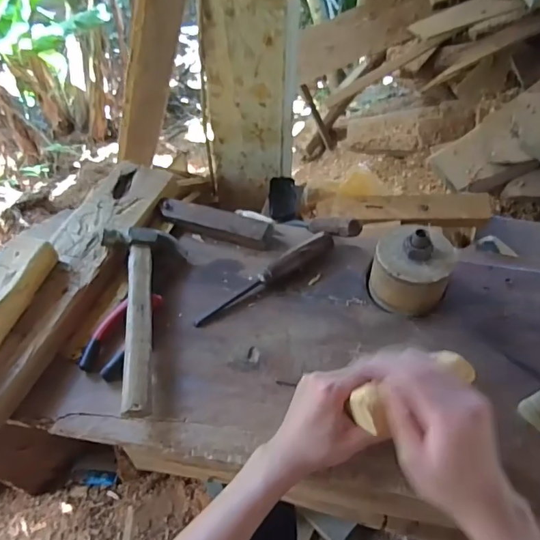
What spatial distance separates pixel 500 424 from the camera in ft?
1.639

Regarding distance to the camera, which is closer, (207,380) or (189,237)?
(207,380)

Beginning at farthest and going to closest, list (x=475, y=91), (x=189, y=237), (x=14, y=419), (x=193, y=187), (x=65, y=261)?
(x=475, y=91) → (x=193, y=187) → (x=189, y=237) → (x=65, y=261) → (x=14, y=419)

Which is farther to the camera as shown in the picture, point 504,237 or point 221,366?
point 504,237

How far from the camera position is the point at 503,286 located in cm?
62.5

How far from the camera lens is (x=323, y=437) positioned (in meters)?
0.433

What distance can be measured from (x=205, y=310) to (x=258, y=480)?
0.834ft

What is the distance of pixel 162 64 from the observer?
936 mm

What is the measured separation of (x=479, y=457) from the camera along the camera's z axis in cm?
35.0

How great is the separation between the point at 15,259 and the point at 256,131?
48.0cm

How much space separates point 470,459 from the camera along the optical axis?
1.143 feet

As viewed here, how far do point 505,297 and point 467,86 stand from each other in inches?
72.83

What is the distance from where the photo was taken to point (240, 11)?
0.699 metres

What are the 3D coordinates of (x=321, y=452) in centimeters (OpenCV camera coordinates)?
(5.0, 17.8, 43.4)

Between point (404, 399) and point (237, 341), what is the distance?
0.276 meters

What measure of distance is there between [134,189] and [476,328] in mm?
559

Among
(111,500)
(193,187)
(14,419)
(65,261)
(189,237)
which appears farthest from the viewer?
(111,500)

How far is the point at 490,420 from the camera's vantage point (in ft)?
1.211

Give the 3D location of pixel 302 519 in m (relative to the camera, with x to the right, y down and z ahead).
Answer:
(0.078, 0.617, 1.092)

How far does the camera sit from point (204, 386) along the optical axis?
55.8 cm

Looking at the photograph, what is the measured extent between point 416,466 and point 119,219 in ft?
1.762

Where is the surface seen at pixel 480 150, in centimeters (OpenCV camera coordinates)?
(75.4, -42.7, 161.0)
